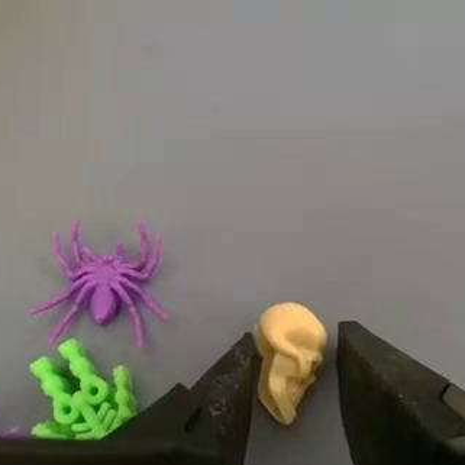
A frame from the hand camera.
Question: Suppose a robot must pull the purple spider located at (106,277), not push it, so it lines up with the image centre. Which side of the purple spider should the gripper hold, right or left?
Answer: Right.

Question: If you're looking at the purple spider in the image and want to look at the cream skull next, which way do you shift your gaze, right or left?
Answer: Right.

